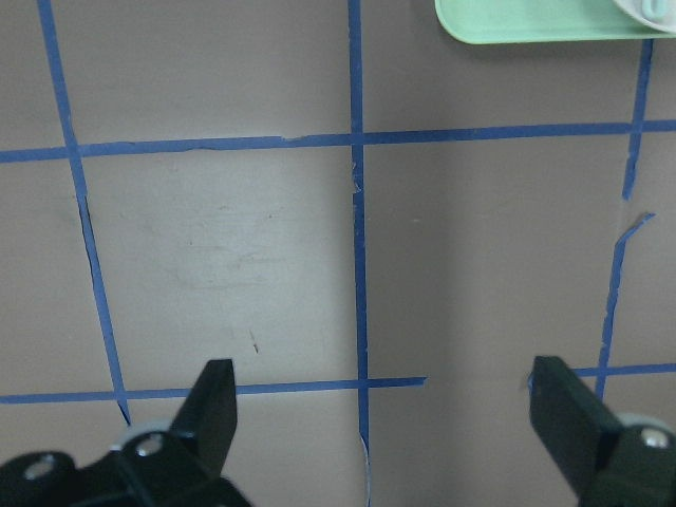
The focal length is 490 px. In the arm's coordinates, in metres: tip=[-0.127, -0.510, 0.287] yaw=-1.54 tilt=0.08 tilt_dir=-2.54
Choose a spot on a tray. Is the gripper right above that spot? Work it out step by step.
Tray: pixel (477, 21)
Spot straight below the gripper: (352, 207)
Offset right in the picture ≈ 0.104 m
Offset up in the picture ≈ 0.148 m
Picture right, in the arm's axes = (cos(yaw), sin(yaw)) = (cos(-1.54), sin(-1.54)) = (0.031, -1.000)
Picture up, in the arm's axes = (-sin(yaw), cos(yaw)) = (1.000, 0.031)
Move = offset right · picture right + offset up · picture up = 0.104 · (0.031, -1.000) + 0.148 · (1.000, 0.031) = (0.151, -0.099) m
Target = tip + move = (-0.127, -0.510) + (0.151, -0.099) = (0.024, -0.609) m
Length of the move = √(0.151² + (-0.099)²) = 0.181 m
Lined up (within 0.02 m)? 0.181 ≥ 0.02, so no
